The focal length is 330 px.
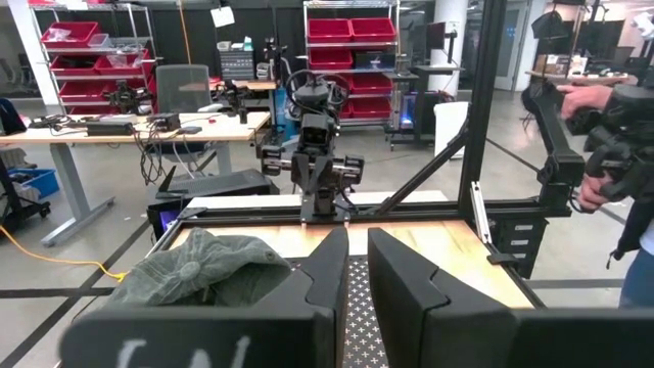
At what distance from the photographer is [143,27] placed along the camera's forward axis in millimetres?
4138

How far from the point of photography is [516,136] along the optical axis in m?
4.284

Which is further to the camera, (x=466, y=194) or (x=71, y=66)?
(x=71, y=66)

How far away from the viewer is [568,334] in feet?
0.116

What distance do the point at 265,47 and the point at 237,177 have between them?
3.355 meters

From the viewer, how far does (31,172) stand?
2.959 metres

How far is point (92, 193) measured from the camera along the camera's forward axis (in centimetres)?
309.8

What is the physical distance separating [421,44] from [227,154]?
9.012 ft

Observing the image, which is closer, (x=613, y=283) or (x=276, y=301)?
(x=276, y=301)

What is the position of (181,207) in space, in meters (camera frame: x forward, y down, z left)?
(1.376, 0.082, 0.619)

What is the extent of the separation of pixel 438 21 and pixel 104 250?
3.952 metres

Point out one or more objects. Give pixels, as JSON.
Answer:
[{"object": "person", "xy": [587, 98]}]

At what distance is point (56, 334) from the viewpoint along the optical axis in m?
1.598

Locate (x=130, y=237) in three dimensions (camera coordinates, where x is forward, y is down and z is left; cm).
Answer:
(241.5, 37.0, 146.7)

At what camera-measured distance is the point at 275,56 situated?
426.5cm

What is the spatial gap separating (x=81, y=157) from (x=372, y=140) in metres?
3.649

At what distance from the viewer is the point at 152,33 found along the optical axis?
421.1cm

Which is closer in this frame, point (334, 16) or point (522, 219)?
point (522, 219)
